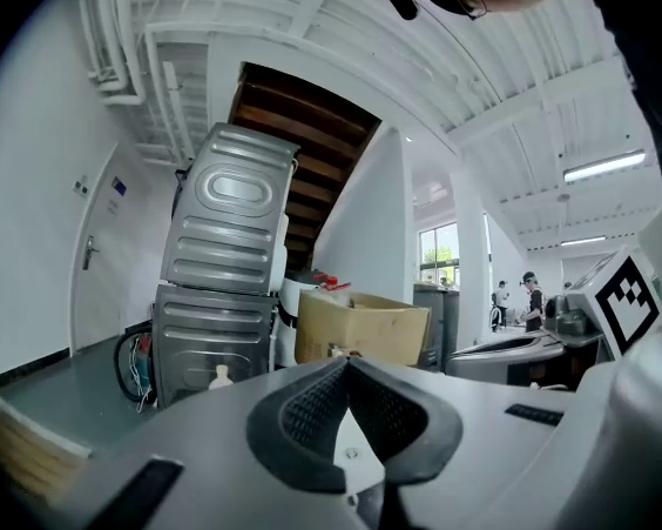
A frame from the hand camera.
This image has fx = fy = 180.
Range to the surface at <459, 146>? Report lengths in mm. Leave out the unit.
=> 1362
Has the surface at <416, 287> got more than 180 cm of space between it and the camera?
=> no
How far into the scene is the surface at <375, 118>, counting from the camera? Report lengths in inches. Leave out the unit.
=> 52.6
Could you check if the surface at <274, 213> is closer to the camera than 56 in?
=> yes
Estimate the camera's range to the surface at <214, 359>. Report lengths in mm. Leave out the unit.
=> 624
